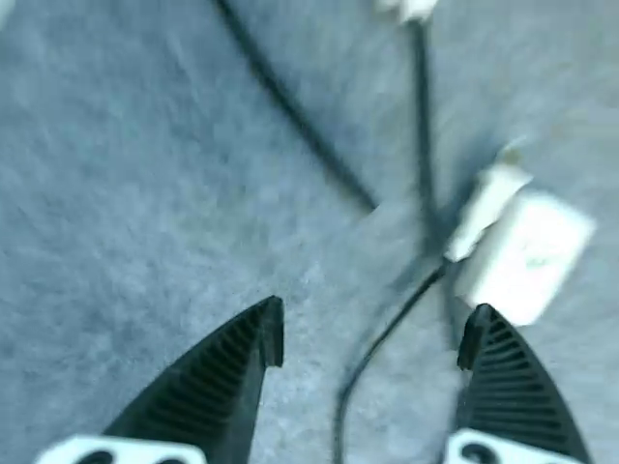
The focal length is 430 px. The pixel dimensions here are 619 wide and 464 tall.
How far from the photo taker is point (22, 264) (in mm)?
155

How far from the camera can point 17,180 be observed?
153 mm

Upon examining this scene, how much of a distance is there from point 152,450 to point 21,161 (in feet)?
0.41

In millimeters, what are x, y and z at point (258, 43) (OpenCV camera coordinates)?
(-24, -72, 165)

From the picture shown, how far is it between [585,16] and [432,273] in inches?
5.07

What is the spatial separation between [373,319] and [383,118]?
0.08m

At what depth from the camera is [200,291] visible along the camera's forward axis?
0.17 metres

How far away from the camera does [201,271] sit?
0.17 metres

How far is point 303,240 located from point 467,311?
75 millimetres

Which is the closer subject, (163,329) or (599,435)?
(163,329)

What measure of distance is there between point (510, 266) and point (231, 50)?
0.434 ft

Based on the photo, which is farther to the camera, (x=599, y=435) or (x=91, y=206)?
(x=599, y=435)

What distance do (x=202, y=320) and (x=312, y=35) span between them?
118 mm

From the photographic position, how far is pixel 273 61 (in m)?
0.17

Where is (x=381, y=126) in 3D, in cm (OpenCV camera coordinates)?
(2.4, -4.3, 17.4)

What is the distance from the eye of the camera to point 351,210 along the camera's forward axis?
0.571ft

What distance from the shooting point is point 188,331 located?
16.7 cm

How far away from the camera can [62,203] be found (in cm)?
15.7

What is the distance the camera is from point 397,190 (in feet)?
0.58

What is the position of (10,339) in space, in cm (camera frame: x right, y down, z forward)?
(-11.1, 3.8, 15.5)
